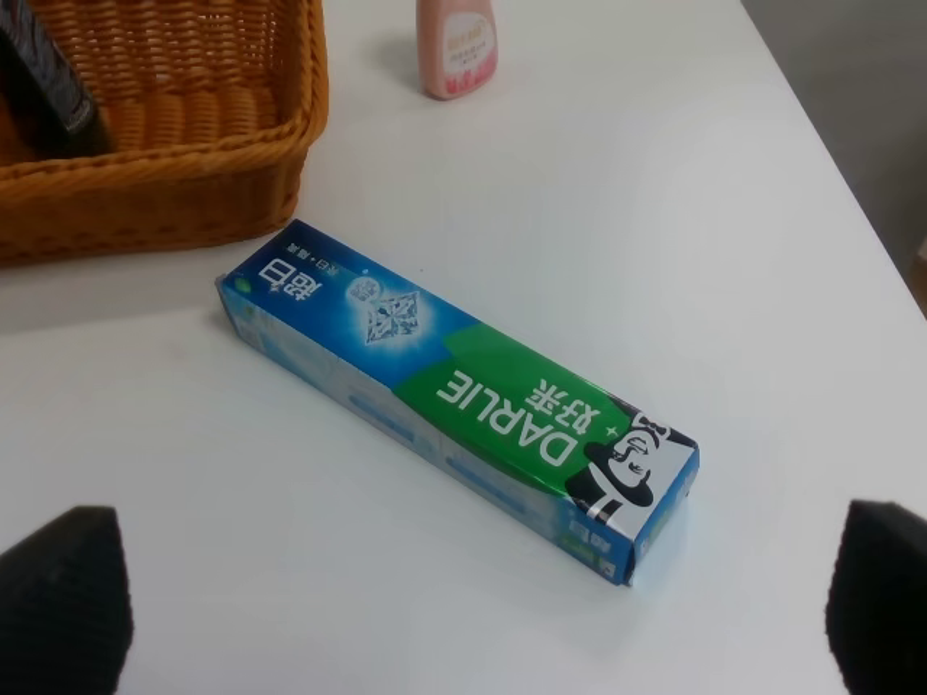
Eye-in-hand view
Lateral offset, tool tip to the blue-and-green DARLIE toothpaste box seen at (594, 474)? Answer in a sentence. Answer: The horizontal offset in the image from the tool tip to the blue-and-green DARLIE toothpaste box seen at (594, 474) is 5.6 cm right.
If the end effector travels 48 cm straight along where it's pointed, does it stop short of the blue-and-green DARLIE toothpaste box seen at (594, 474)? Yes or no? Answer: No.
